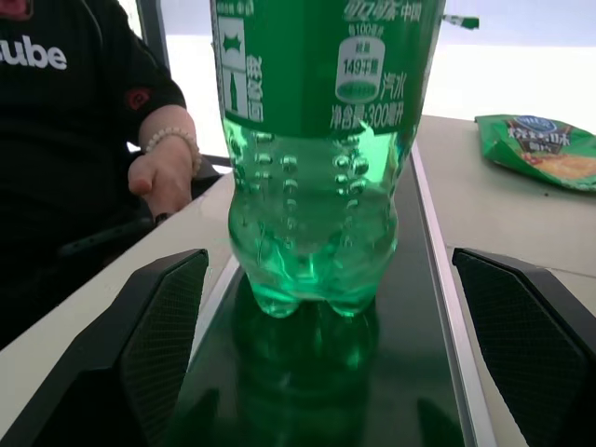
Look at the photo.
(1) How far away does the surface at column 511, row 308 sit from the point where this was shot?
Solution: Its depth is about 8 centimeters.
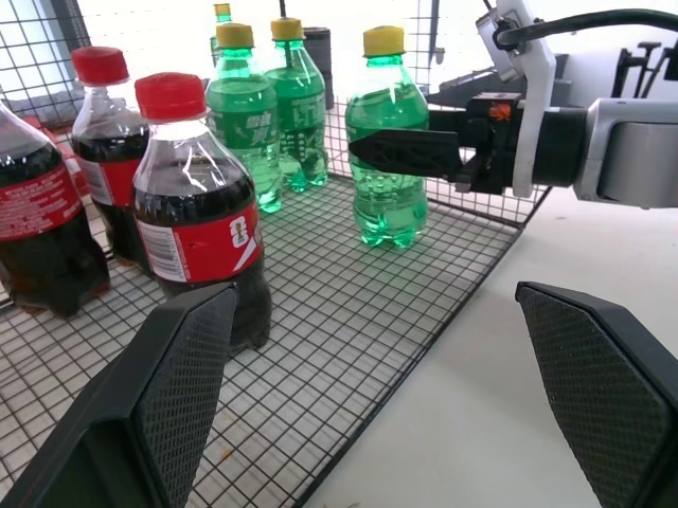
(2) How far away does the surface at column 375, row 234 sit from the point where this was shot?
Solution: Its depth is about 34 centimeters.
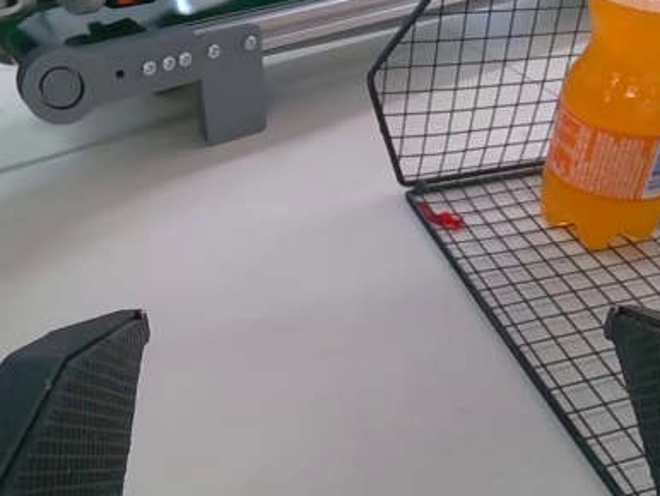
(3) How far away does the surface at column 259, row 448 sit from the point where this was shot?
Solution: Its depth is about 24 centimeters.
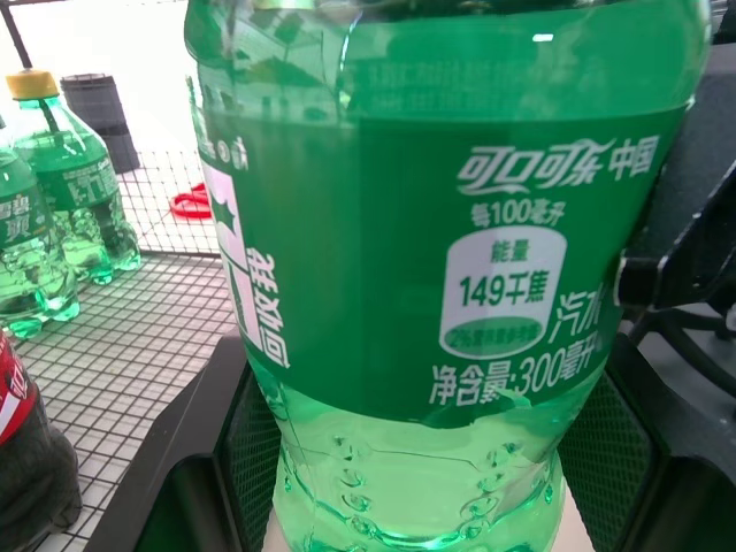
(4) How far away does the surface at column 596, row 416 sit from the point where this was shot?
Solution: Its depth is about 7 centimeters.
